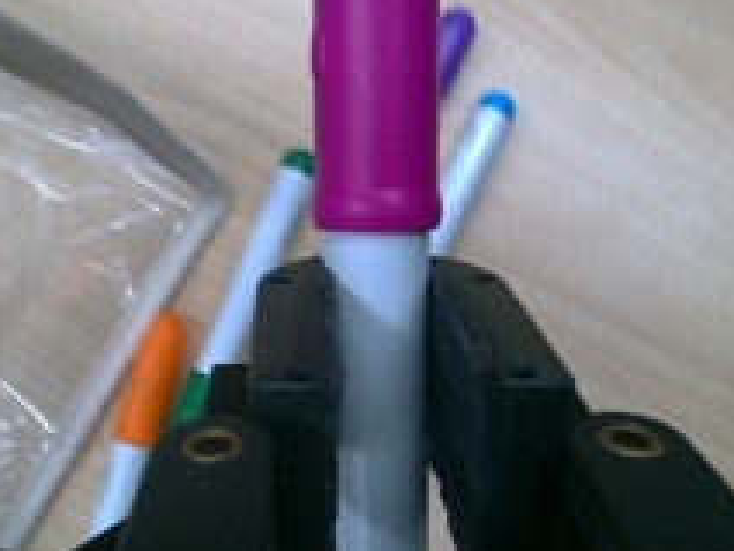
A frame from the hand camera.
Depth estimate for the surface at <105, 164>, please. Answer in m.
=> Relative to the camera, the surface at <105, 164> sits at a depth of 0.287 m.
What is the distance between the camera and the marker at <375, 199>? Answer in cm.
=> The z-distance from the camera to the marker at <375, 199> is 9.8 cm.
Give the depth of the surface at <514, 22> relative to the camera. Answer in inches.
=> The estimated depth of the surface at <514, 22> from the camera is 11.9 in.
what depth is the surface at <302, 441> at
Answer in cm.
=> Relative to the camera, the surface at <302, 441> sits at a depth of 7.6 cm.
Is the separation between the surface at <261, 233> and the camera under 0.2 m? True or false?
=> False
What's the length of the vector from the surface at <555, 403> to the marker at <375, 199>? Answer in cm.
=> The straight-line distance between the surface at <555, 403> and the marker at <375, 199> is 3.6 cm.
